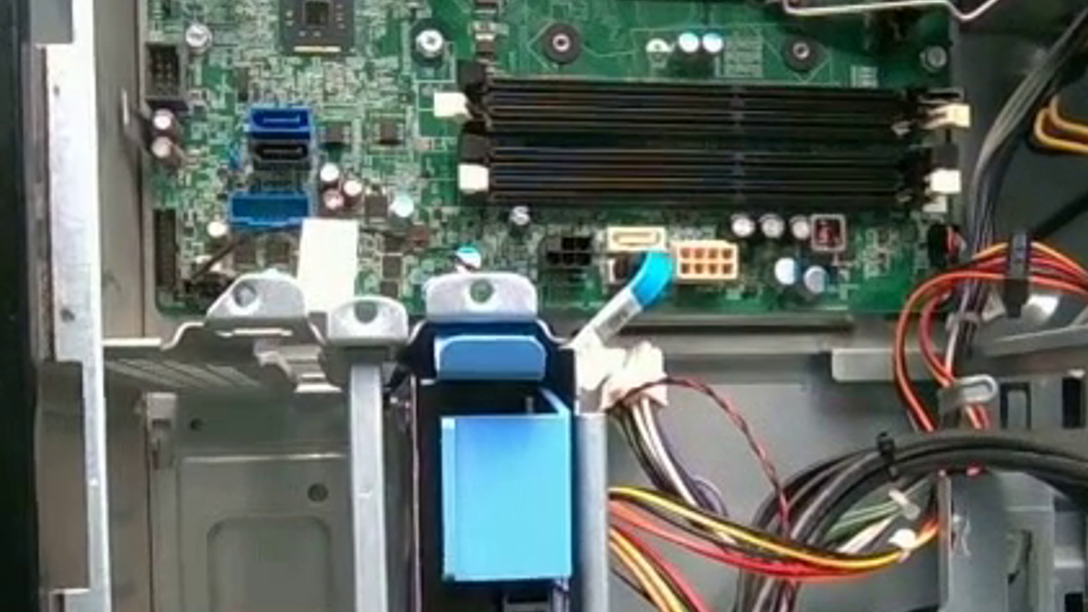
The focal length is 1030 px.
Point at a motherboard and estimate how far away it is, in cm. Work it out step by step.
Pixel: (476, 45)
Edges: (146, 68), (947, 68)
Apparent span = 947 - 146 = 801 px
Physical span: about 24.0 cm
Depth = focal length * physical span / apparent span = 1030 * 24.0 / 801 = 30.9 cm
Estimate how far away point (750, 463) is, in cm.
32.5
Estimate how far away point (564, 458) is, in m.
0.162
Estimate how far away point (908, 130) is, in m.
0.308
